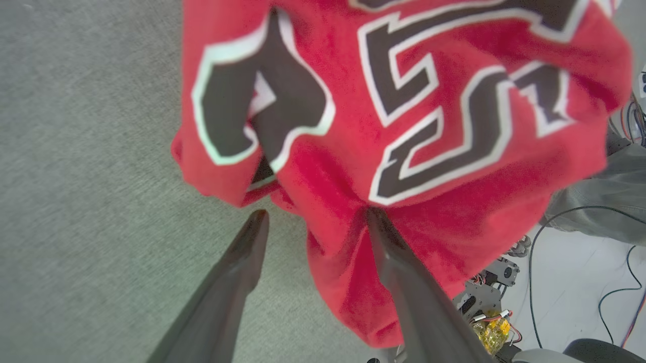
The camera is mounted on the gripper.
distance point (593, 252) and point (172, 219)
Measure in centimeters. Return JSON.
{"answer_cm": 140.2}

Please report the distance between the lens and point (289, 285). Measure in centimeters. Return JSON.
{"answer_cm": 15.4}

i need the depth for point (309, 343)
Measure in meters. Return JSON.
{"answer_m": 0.168}

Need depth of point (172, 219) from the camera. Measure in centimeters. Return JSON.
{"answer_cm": 12.7}

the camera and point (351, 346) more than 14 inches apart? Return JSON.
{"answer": false}

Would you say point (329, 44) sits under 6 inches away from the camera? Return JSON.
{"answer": true}

